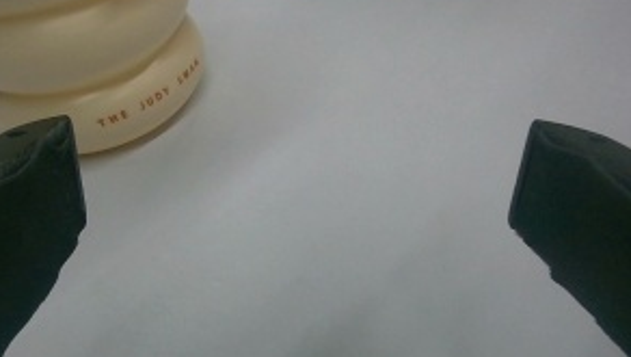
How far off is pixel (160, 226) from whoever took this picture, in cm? 16.6 centimetres.
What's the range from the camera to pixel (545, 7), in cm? 26.7 centimetres.
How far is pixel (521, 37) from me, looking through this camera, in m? 0.246 metres.
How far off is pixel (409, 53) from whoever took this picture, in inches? 9.5 inches.
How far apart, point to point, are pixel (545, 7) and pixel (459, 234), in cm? 17.2 centimetres.
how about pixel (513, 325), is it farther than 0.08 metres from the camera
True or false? True.
